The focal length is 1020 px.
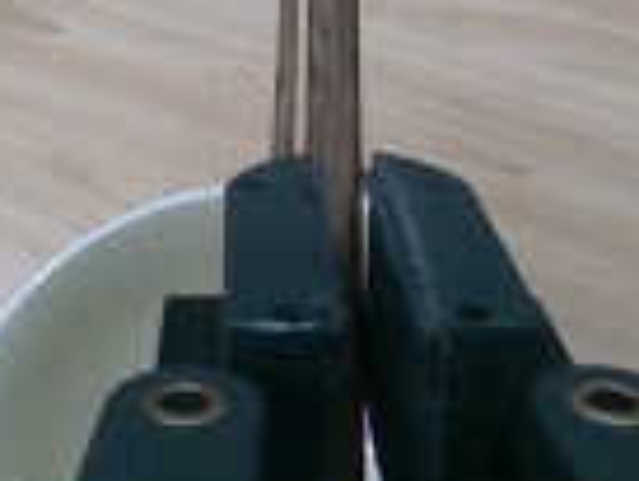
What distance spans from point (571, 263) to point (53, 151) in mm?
169

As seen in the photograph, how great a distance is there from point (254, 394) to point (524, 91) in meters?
0.281

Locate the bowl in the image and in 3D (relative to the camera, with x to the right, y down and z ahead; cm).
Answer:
(44, 371), at (-6.2, 2.9, 22.5)

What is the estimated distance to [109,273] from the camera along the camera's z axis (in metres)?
0.232

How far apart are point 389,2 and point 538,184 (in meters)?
0.095

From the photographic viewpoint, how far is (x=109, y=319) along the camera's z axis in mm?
237

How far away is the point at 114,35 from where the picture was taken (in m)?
0.363

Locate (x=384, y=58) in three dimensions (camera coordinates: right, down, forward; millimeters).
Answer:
(22, -63, 349)

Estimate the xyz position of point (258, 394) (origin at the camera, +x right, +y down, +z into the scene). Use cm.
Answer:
(-0.4, 1.1, 7.3)

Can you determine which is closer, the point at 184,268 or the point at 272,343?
the point at 272,343

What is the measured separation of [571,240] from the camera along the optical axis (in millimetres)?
303

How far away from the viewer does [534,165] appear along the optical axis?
1.048ft

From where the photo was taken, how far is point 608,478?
6.5cm

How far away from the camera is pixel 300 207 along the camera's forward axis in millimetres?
95

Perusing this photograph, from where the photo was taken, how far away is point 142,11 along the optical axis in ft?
1.213

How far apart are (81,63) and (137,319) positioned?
0.485 feet
